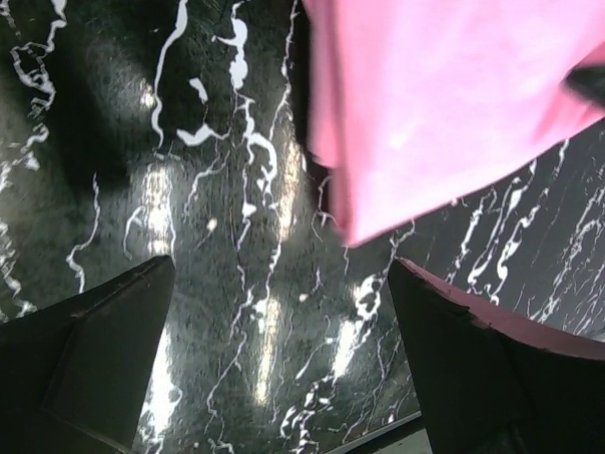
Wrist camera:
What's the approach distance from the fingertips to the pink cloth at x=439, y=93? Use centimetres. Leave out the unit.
10.5
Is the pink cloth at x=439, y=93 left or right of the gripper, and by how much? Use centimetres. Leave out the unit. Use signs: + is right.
8.4
